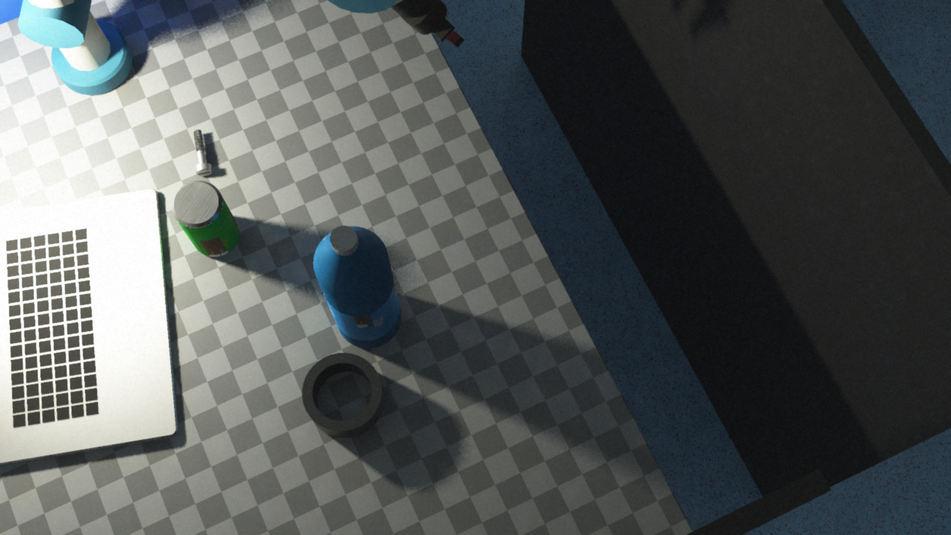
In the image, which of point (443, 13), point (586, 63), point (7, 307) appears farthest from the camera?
point (586, 63)

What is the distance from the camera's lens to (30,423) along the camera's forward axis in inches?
59.44

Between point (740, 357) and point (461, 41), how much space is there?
845 mm

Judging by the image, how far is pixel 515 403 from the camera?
60.21 inches

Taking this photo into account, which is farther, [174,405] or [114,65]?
[114,65]

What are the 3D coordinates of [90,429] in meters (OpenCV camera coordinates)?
(-0.503, 0.212, 1.508)

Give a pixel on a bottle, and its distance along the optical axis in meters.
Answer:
[358,285], 1.323 meters

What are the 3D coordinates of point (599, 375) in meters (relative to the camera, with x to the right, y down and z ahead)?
(0.166, 0.144, 1.541)

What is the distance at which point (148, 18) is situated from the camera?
5.633 feet

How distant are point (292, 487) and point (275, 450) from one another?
0.05 metres

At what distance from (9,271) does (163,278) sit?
211 mm

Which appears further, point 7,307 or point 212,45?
point 212,45

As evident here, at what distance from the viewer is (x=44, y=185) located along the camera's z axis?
1.63 meters

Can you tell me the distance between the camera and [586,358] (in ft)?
5.08

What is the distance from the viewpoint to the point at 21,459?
1.50m

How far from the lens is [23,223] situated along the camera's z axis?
63.02 inches

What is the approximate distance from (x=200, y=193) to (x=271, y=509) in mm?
417

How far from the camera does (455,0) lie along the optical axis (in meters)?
2.65
